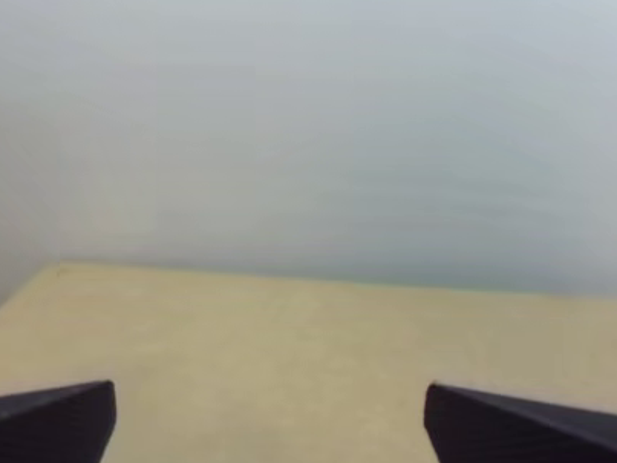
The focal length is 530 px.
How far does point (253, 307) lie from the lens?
438 mm

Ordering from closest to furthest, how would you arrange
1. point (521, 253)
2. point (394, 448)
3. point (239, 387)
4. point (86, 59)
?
point (394, 448) → point (239, 387) → point (86, 59) → point (521, 253)

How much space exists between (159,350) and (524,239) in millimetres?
463

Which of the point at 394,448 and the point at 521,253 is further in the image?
the point at 521,253

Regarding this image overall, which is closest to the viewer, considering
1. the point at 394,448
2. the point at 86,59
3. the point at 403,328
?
the point at 394,448

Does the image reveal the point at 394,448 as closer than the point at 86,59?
Yes

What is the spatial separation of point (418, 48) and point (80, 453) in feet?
1.78

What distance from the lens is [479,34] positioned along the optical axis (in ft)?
1.79

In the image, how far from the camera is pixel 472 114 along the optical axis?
0.57m

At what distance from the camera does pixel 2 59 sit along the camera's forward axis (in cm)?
50.1

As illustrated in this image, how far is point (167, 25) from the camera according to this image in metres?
0.51

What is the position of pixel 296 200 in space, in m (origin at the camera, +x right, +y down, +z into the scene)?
(-0.013, -0.034, 0.577)

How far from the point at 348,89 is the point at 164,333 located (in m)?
0.32

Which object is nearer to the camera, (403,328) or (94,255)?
(403,328)

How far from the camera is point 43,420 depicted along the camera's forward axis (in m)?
0.07

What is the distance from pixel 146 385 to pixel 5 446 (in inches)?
10.49

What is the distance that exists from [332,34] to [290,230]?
21.9cm

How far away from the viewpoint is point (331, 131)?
560 millimetres

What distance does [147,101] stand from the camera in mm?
532

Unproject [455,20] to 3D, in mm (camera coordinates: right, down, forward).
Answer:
(165, -233, 538)

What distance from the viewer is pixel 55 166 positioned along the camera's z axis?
53.9 centimetres

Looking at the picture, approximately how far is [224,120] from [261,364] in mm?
289

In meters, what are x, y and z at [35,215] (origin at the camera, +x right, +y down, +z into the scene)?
(-0.312, -0.022, 0.552)
